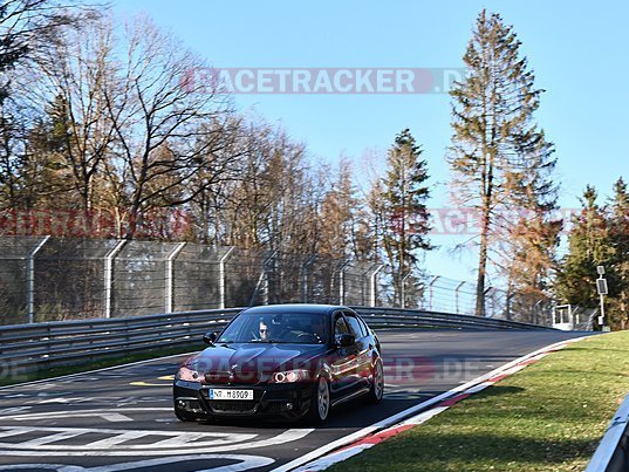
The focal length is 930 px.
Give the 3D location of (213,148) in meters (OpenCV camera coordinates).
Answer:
(-4.61, -4.02, 42.74)

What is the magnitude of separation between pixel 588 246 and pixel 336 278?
51.2m

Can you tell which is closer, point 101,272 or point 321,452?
point 321,452

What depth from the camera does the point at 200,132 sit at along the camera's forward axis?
43.3m

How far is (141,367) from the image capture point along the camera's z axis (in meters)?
18.8

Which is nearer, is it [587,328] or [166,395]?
[166,395]

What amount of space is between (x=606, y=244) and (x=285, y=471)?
243ft

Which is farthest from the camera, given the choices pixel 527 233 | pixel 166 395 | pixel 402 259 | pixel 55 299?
pixel 402 259

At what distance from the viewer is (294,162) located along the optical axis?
2418 inches

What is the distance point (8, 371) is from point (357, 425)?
8.90 m

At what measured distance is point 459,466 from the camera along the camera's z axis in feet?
24.6

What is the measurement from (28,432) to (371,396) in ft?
14.8

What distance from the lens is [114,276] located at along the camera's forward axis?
71.5ft

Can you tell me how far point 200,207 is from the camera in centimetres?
4380

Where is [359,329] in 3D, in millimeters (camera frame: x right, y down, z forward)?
(619, 1303, 12910)

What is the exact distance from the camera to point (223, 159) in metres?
43.3

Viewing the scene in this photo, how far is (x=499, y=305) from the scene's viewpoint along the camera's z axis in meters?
44.3

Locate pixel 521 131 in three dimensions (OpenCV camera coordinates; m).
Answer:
(13.75, -6.91, 61.65)

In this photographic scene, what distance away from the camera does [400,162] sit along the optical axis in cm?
7889

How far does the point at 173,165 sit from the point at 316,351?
1285 inches

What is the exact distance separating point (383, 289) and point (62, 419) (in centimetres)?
2349

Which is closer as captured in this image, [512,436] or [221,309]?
[512,436]

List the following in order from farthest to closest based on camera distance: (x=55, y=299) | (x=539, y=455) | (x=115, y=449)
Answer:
(x=55, y=299) > (x=115, y=449) > (x=539, y=455)
